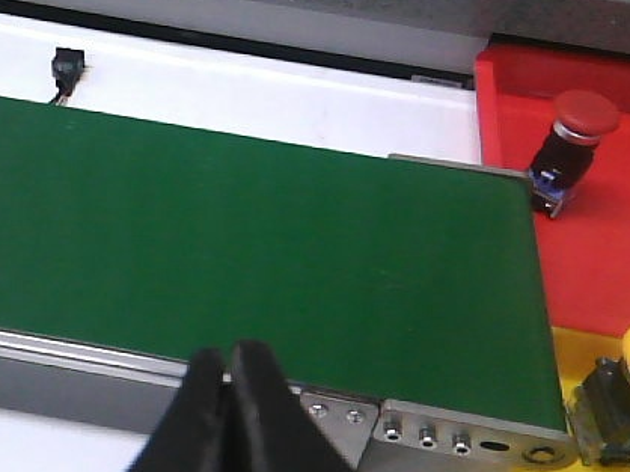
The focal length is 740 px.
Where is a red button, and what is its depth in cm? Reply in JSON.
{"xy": [584, 110], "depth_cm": 43.6}
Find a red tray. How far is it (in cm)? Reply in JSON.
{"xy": [624, 254], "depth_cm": 46.4}
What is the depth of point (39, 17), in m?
0.602
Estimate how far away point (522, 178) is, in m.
0.403
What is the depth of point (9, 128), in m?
0.403
